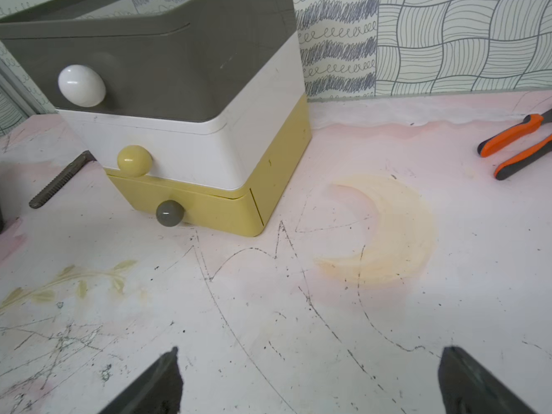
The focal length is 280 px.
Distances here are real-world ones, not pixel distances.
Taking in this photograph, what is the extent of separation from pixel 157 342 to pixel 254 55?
0.27 m

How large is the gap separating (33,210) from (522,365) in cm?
62.2

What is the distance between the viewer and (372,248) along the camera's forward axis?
28.7 cm

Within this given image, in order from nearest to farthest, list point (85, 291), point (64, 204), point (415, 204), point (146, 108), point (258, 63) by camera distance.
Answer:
1. point (146, 108)
2. point (258, 63)
3. point (415, 204)
4. point (85, 291)
5. point (64, 204)

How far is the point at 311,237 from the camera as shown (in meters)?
0.32

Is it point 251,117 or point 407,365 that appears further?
point 251,117

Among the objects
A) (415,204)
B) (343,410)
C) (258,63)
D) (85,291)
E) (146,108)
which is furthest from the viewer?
(85,291)

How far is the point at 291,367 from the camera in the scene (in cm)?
23.5

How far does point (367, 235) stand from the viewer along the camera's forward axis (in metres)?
0.30

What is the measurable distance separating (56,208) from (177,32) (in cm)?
38.8

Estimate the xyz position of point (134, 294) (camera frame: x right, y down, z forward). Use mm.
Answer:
(-149, 88, 322)

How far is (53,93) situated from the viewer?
11.23 inches

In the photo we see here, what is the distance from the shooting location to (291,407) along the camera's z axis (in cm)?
21.7

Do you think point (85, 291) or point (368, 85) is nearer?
point (85, 291)

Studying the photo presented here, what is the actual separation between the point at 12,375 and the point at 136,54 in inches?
11.88

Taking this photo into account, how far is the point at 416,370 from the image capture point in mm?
209

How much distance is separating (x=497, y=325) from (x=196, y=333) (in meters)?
0.27

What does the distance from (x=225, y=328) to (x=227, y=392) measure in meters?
0.05

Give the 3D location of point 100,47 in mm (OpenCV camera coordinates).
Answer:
(-122, -106, 213)

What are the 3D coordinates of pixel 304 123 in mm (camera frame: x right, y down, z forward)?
(44, -112, 398)

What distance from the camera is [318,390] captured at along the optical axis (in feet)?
0.72

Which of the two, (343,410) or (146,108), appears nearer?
(343,410)

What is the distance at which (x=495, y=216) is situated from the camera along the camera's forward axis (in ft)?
0.90
